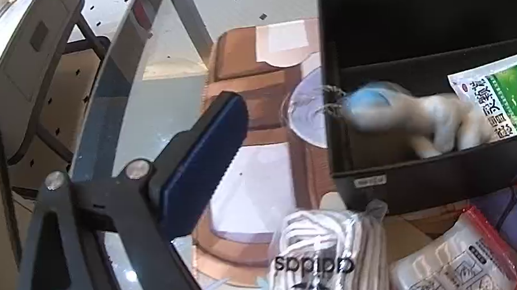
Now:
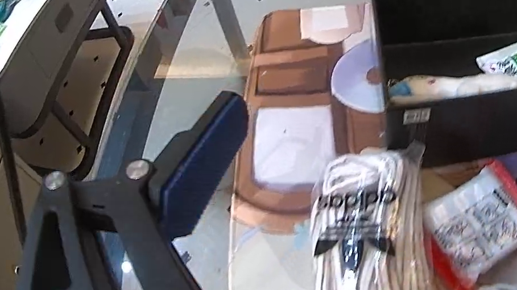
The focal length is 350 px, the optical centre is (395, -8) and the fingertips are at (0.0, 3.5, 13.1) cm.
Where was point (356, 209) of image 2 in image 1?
[314, 275]
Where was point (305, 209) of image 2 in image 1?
[266, 262]
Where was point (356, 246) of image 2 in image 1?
out of view
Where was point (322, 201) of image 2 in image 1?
[279, 262]
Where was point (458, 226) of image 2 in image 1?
[429, 288]
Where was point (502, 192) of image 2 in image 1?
[480, 248]
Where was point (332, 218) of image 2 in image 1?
[290, 282]
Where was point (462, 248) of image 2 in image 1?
out of view
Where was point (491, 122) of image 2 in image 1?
[464, 170]
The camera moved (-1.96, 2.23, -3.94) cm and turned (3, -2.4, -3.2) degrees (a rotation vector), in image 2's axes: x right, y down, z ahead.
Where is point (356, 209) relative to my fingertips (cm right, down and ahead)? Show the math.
Match in image 1: (314, 275)
Lens distortion: too large to triangulate
Depth by eye ≈ 14.9 cm
Right of the camera ≈ -1.9 cm
Down from the camera ≈ 10.8 cm
Offset = (right, down, depth) − fingertips = (-1.9, 10.8, 14.9) − (0.0, 3.5, 13.1) = (-1.9, 7.3, 1.8) cm
Between the fingers? no
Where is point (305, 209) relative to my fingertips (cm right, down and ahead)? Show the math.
Match in image 1: (266, 262)
Lens distortion: too large to triangulate
Depth by eye ≈ 17.5 cm
Right of the camera ≈ -5.4 cm
Down from the camera ≈ 13.0 cm
Offset = (right, down, depth) − fingertips = (-5.4, 13.0, 17.5) − (0.0, 3.5, 13.1) = (-5.4, 9.5, 4.4) cm
Between the fingers? no
